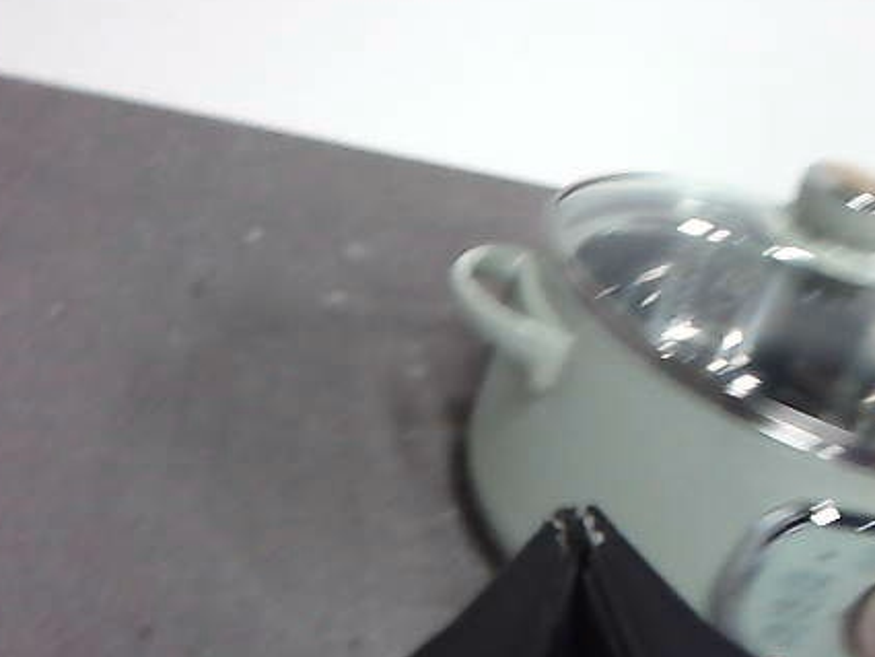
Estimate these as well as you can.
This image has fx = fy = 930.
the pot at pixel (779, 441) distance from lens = 12 inches
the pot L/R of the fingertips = right
